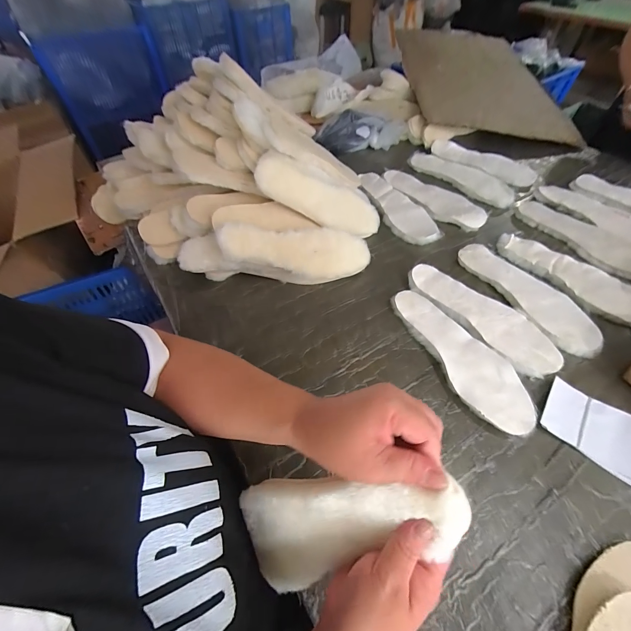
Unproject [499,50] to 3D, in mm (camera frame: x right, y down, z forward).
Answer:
(691, -992, 1160)

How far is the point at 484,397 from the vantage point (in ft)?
1.45

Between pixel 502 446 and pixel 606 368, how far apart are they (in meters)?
0.24

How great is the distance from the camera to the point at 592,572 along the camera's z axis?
32.6 cm

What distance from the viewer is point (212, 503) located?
250mm

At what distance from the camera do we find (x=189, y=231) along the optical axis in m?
0.58

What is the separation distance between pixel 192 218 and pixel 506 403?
58.9cm

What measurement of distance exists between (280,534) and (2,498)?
21.5 cm

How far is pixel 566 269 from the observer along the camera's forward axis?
591 millimetres

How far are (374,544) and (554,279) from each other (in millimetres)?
582

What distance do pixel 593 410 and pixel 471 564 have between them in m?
0.28

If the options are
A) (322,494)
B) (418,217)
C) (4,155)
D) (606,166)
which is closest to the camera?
(322,494)

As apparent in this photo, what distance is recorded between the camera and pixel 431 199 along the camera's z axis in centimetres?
72.4

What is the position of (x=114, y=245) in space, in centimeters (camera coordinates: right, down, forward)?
(-44.4, -15.5, 68.3)

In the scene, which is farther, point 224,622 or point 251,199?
point 251,199

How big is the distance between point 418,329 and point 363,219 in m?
0.26

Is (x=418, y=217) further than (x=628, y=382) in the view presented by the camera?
Yes

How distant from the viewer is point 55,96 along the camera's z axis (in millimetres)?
1667

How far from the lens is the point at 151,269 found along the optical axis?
0.61 meters

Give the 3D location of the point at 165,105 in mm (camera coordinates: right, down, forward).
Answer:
(-293, -410, 603)

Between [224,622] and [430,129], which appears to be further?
[430,129]

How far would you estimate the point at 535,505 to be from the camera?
0.38 meters

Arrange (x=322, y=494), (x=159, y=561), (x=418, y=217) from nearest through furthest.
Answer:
1. (x=159, y=561)
2. (x=322, y=494)
3. (x=418, y=217)
